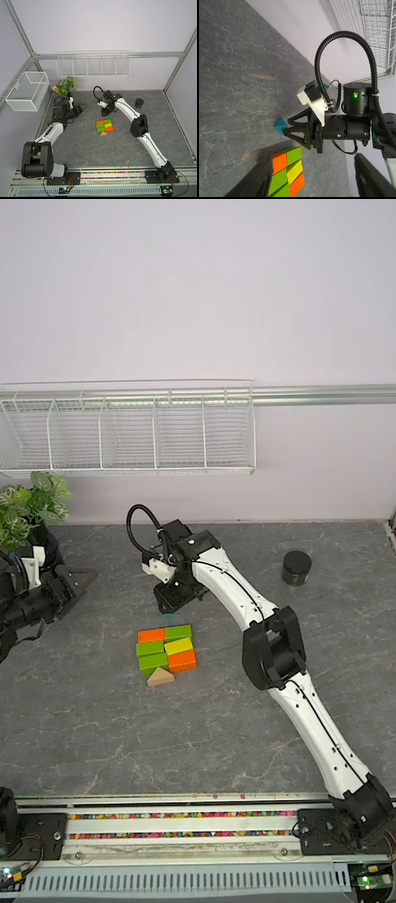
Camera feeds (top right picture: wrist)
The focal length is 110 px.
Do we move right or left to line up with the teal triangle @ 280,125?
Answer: Left.
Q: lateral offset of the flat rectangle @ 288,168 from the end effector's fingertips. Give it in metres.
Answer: Left by 0.055 m.
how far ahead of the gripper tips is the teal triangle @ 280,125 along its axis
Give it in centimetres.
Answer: Approx. 17.0 cm.
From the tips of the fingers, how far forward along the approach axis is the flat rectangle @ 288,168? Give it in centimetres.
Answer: Approx. 10.5 cm.
